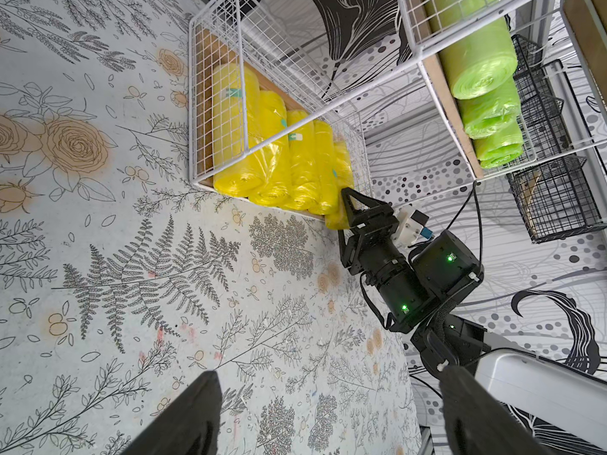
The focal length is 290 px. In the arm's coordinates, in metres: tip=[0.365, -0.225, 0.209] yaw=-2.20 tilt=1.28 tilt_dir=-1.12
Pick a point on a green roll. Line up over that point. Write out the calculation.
Green roll: at (488, 111)
Going straight down, the gripper lands at: (70, 390)
Error right in the picture ≈ 0.127 m
Error up in the picture ≈ 0.196 m
Picture right, in the arm's axes = (cos(yaw), sin(yaw)) = (cos(-2.20), sin(-2.20)) = (-0.589, -0.808)
Picture up, in the arm's axes = (-sin(yaw), cos(yaw)) = (0.808, -0.589)
Move = error right × picture right + error up × picture up = 0.127 × (-0.589, -0.808) + 0.196 × (0.808, -0.589) = (0.084, -0.218) m
Goal = tip + move = (0.365, -0.225) + (0.084, -0.218) = (0.449, -0.443) m
Length of the move = √(0.084² + (-0.218)²) = 0.234 m
Lined up before moving (within 0.02 m)? 0.234 ≥ 0.02, so no
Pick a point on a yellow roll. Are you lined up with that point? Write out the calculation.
Yellow roll: at (273, 192)
Going straight down, the gripper lands at: (70, 390)
Error right in the picture ≈ 0.108 m
Error up in the picture ≈ 0.191 m
Picture right, in the arm's axes = (cos(yaw), sin(yaw)) = (cos(-2.20), sin(-2.20)) = (-0.589, -0.808)
Picture up, in the arm's axes = (-sin(yaw), cos(yaw)) = (0.808, -0.589)
Move = error right × picture right + error up × picture up = 0.108 × (-0.589, -0.808) + 0.191 × (0.808, -0.589) = (0.091, -0.200) m
Goal = tip + move = (0.365, -0.225) + (0.091, -0.200) = (0.456, -0.425) m
Length of the move = √(0.091² + (-0.200)²) = 0.220 m
Lined up (within 0.02 m)? 0.220 ≥ 0.02, so no
